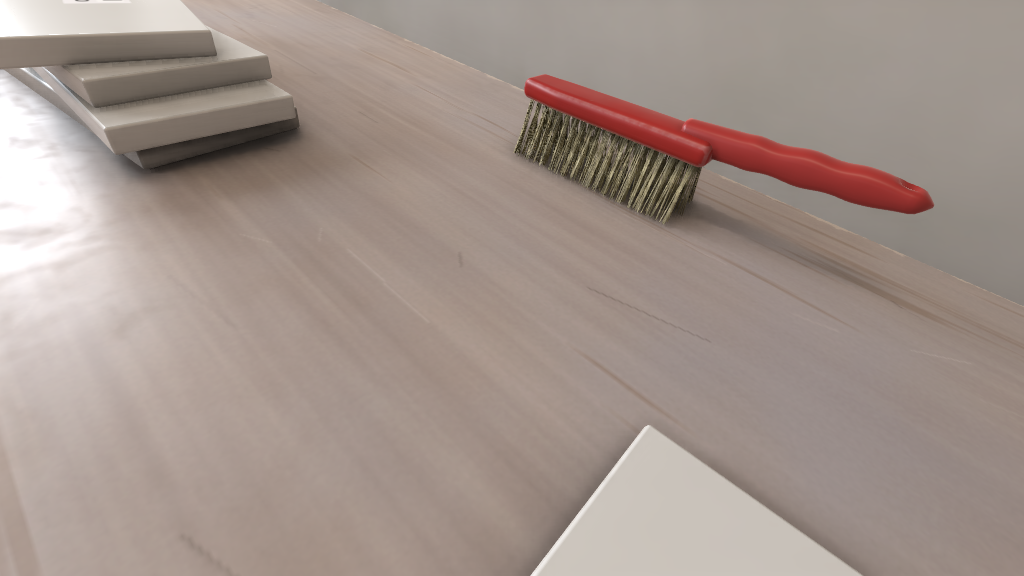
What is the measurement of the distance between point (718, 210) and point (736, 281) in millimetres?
93

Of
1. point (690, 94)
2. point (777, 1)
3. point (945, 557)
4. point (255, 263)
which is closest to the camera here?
point (945, 557)

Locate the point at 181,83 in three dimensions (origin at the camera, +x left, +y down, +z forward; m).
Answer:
(0.232, -0.144, 0.328)

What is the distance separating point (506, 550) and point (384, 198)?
0.791ft

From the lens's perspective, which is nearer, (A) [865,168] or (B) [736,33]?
(A) [865,168]

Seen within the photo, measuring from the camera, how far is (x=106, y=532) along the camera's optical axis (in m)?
0.15

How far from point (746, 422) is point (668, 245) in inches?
5.55

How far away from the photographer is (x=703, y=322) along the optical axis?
0.873ft

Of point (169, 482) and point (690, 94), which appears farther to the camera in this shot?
point (690, 94)

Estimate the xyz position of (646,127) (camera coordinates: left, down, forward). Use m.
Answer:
(-0.095, -0.113, 0.329)

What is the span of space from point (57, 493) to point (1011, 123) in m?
0.63

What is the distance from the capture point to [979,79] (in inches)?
14.90

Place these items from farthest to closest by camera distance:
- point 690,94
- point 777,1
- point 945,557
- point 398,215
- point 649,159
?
point 690,94 > point 777,1 > point 649,159 > point 398,215 > point 945,557

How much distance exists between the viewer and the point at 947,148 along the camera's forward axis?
16.08 inches

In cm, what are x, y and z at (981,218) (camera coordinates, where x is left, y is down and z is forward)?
(-41.4, -6.1, 41.2)

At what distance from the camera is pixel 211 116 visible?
0.32 metres

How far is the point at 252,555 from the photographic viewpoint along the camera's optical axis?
15.2 cm

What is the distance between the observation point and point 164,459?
0.17 meters

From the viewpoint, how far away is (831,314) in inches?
11.25

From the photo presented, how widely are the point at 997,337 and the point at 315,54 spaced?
0.66 meters

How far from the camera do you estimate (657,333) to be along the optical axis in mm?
254

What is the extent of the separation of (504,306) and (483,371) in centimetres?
4.7

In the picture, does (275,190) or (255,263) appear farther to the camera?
(275,190)
